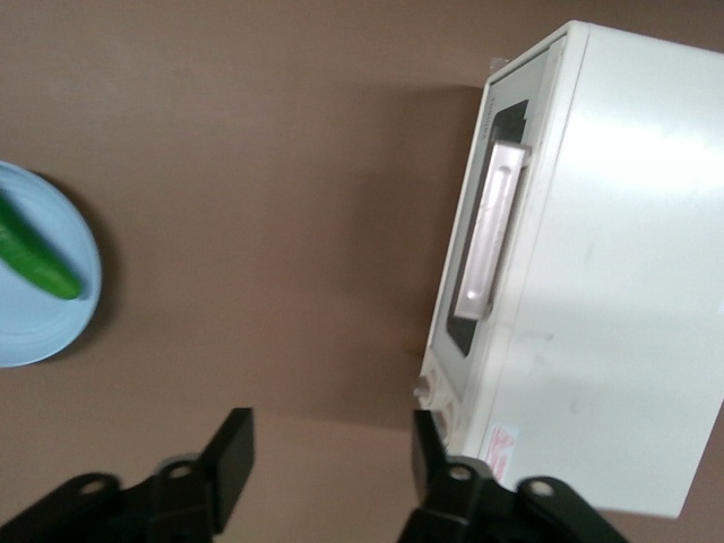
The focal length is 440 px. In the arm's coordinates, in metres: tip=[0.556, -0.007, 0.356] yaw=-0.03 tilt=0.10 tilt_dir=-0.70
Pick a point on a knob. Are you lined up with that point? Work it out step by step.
Knob: pixel (424, 390)
Going straight down, the gripper lands at: (335, 259)
Offset right in the picture ≈ 0.088 m
Offset up in the picture ≈ -0.126 m
Picture right, in the arm's axes = (cos(yaw), sin(yaw)) = (cos(-0.03), sin(-0.03)) = (1.000, -0.030)
Picture up, in the arm's axes = (-sin(yaw), cos(yaw)) = (0.030, 1.000)
Move = offset right · picture right + offset up · picture up = 0.088 · (1.000, -0.030) + (-0.126) · (0.030, 1.000) = (0.084, -0.129) m
New position = tip + move = (0.556, -0.007) + (0.084, -0.129) = (0.640, -0.136) m
Distance to move = √(0.084² + (-0.129)²) = 0.154 m
Lined up (within 0.02 m)? 0.154 ≥ 0.02, so no
